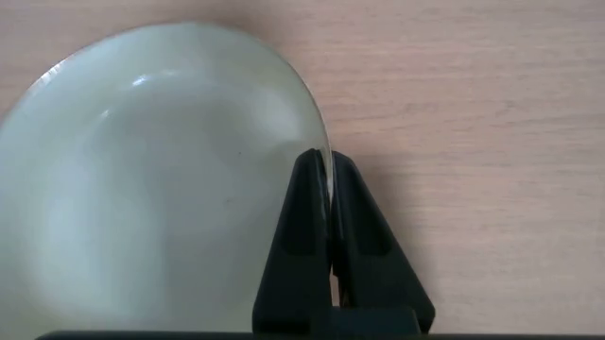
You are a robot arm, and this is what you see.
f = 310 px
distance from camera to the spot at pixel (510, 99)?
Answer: 0.140m
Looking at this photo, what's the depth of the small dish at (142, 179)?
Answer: 0.138m
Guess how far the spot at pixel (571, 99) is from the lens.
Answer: 0.138m
